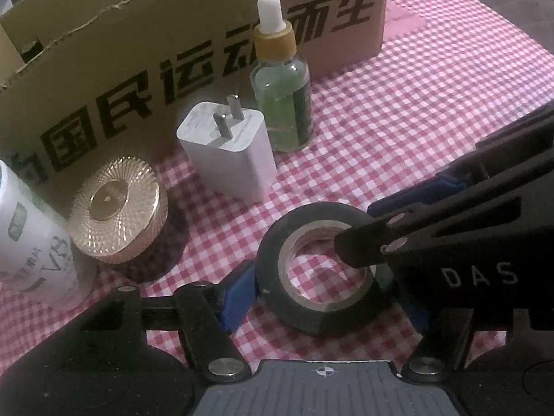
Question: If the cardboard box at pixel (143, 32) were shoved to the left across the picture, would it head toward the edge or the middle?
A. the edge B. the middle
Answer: A

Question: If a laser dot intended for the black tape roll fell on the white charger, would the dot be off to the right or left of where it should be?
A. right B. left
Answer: B

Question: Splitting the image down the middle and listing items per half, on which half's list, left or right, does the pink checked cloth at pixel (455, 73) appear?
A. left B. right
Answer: B

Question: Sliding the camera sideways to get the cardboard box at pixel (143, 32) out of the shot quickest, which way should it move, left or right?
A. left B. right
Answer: B

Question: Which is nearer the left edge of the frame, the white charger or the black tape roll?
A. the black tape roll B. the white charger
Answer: B

